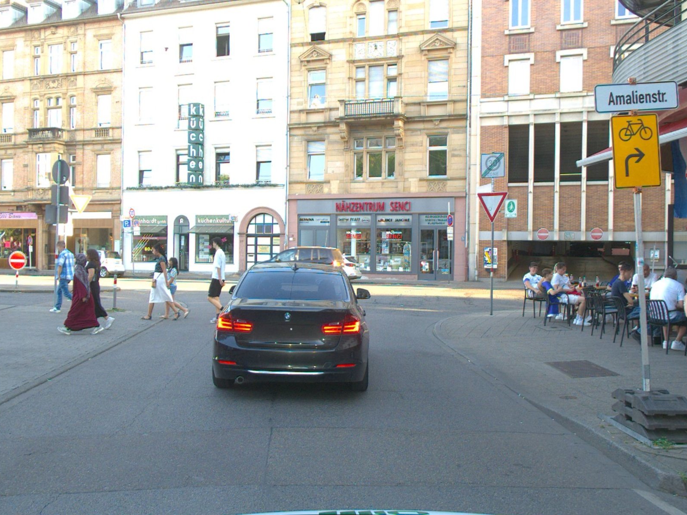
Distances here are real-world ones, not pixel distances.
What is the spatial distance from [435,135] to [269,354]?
32.8 m

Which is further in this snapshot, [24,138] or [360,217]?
[24,138]

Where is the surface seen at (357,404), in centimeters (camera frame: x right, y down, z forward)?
(15, 145, 721)

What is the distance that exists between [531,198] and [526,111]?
14.5 feet

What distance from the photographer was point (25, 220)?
47.8 m

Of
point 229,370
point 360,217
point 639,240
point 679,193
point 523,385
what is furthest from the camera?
point 360,217

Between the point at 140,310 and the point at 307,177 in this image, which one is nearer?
the point at 140,310

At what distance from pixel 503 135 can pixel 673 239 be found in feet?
75.0

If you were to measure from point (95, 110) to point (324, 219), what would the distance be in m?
17.7

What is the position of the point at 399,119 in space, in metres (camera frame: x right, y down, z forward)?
(3.09, -7.16, 37.84)

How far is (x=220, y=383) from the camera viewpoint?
7578 mm

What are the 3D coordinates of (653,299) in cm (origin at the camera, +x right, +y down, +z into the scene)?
(489, 64, 1100)

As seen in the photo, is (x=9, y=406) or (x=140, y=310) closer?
(x=9, y=406)

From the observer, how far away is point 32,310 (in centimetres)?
1705

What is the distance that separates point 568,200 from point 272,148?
17.1m

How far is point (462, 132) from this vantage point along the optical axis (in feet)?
124

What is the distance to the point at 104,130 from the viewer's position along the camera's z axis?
45467mm

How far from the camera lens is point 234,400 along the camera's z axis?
730 centimetres

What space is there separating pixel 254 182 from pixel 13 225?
61.7ft

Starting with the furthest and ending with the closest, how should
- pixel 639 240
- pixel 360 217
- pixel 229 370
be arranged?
pixel 360 217 > pixel 639 240 > pixel 229 370

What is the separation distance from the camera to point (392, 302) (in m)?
21.1

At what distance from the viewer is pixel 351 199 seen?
39.8 m

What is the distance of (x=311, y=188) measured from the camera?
4068 cm
